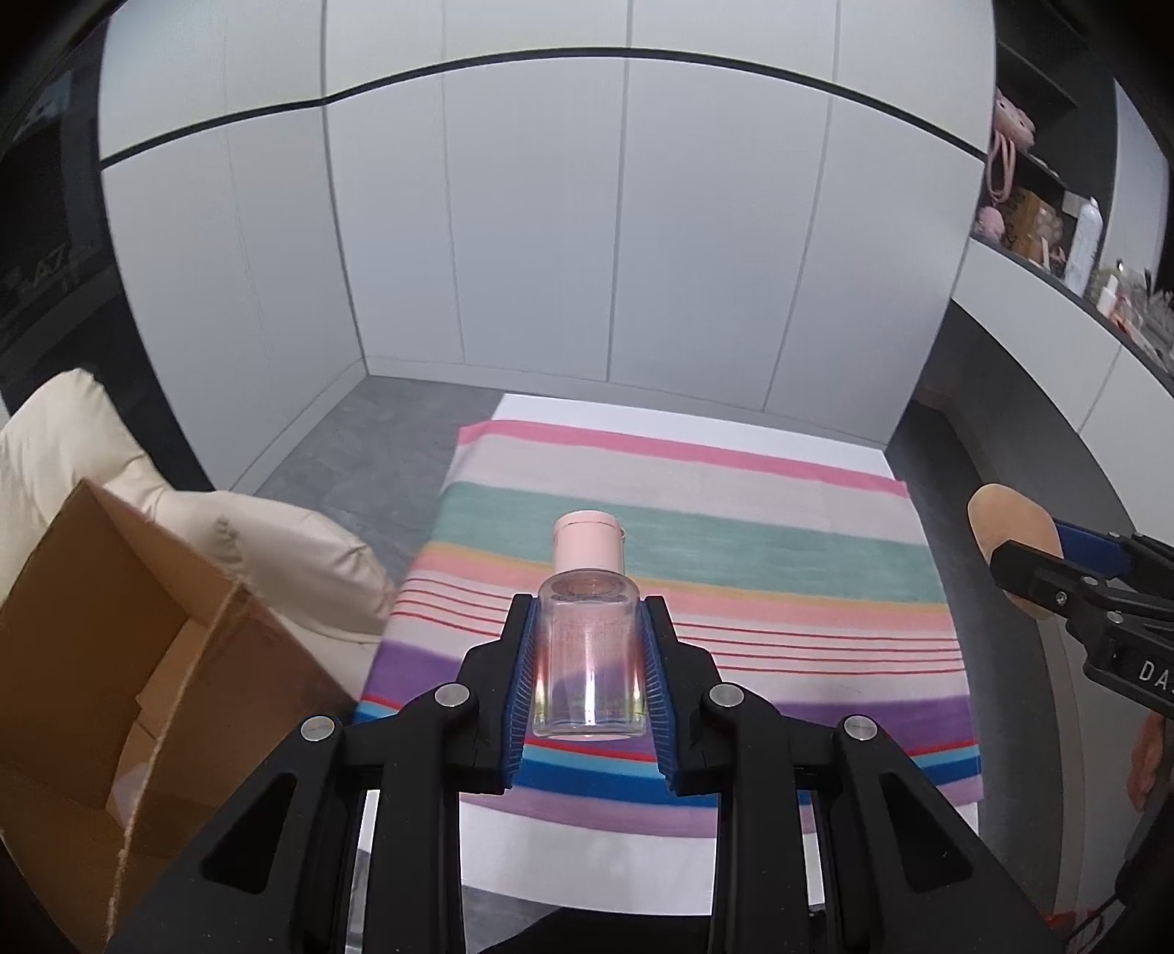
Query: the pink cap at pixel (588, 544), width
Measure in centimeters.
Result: About 2 centimeters across.
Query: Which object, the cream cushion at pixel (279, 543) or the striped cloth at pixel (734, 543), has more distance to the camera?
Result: My answer is the striped cloth.
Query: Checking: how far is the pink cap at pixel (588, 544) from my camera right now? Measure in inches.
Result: I'd estimate 5 inches.
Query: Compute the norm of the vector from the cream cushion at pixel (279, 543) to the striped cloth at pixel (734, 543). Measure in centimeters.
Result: My estimate is 43 centimeters.
